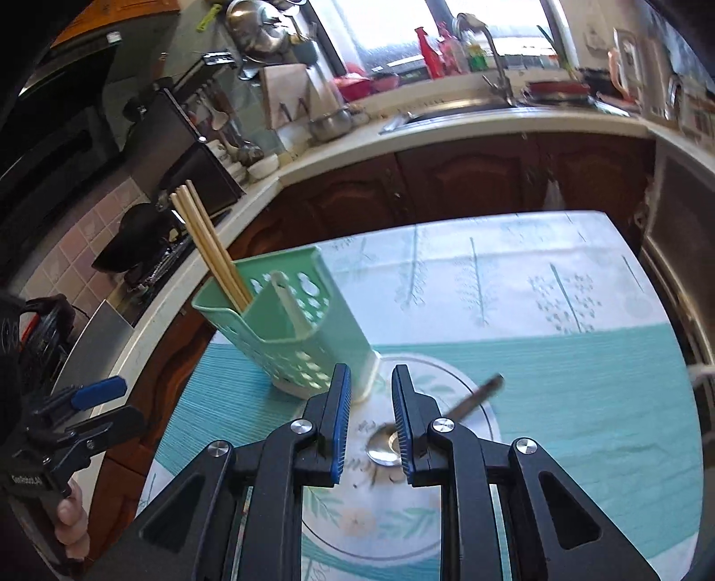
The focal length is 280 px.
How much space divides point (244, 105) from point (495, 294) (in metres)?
1.37

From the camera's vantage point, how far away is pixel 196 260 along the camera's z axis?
604 mm

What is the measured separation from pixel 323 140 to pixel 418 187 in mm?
651

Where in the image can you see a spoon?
(474, 397)

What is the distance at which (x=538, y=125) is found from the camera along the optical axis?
576 mm

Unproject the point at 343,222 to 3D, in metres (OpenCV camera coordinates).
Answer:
(-0.095, -0.329, 1.058)

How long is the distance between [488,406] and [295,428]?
250 mm

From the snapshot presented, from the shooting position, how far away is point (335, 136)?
117.0cm

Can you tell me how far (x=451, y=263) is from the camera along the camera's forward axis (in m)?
0.43

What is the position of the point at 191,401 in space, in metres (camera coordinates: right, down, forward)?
(-0.335, 0.184, 0.423)

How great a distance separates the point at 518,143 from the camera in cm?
64.7

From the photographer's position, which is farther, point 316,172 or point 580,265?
point 316,172

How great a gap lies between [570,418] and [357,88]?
174.1 cm

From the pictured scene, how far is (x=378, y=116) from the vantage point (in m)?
1.26

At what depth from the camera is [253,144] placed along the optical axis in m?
1.12

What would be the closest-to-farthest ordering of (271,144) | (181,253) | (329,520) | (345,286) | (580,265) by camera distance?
(329,520) < (580,265) < (345,286) < (181,253) < (271,144)

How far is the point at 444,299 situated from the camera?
388mm
